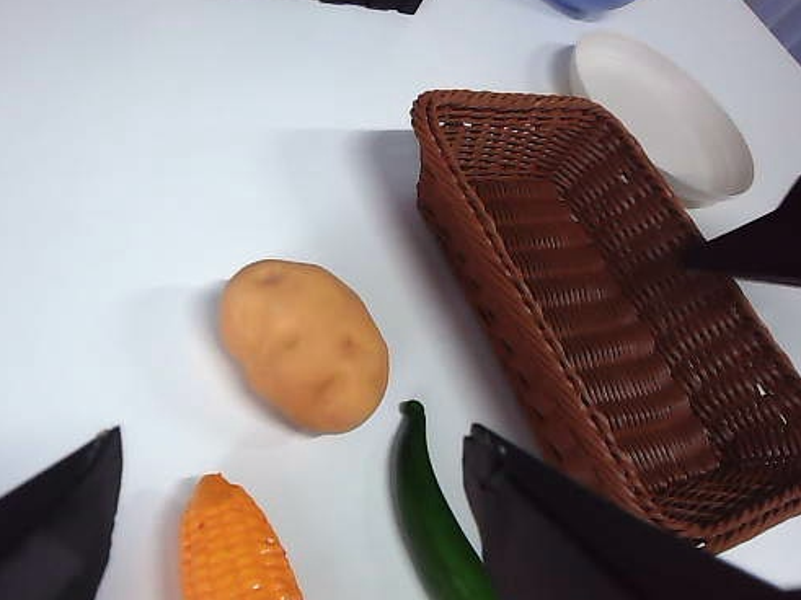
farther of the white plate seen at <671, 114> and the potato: the white plate
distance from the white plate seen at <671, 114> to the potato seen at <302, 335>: 22 inches
